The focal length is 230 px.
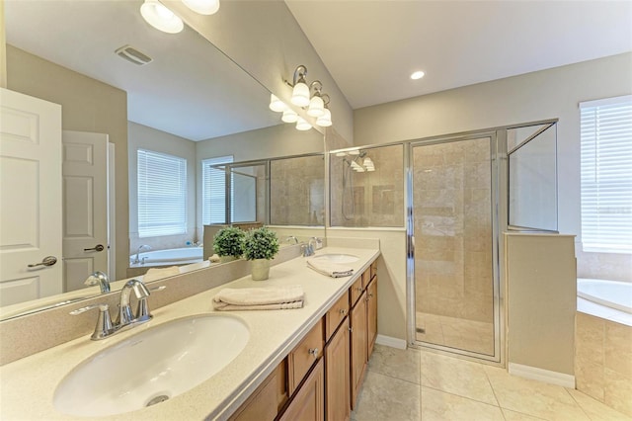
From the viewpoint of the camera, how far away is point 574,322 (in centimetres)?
158

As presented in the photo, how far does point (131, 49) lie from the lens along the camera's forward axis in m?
0.80

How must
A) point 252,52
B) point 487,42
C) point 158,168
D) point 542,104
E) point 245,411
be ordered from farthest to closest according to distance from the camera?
point 542,104 → point 487,42 → point 252,52 → point 158,168 → point 245,411

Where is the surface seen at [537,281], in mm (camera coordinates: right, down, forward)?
(1620, 516, 1668)

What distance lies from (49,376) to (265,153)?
1.31m

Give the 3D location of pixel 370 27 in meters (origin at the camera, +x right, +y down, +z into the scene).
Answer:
(0.44, -1.45, 1.81)

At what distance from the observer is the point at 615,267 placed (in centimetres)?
212

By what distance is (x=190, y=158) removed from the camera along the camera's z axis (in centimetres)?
103

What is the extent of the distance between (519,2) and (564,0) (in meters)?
0.29

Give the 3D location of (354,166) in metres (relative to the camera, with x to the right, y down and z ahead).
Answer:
(0.44, -0.51, 2.66)

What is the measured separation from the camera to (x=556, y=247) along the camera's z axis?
5.27ft

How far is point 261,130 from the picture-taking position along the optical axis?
1.49m

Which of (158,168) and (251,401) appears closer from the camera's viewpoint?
(251,401)

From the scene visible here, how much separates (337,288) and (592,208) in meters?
2.78

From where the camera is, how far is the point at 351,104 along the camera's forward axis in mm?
3010

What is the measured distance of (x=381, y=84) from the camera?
8.45ft

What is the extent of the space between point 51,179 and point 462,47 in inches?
110

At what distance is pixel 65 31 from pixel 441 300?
331cm

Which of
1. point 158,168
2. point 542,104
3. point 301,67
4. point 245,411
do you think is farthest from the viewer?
point 542,104

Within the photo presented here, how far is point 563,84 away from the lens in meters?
2.24

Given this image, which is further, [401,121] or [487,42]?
[401,121]

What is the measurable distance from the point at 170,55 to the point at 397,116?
2.64 meters
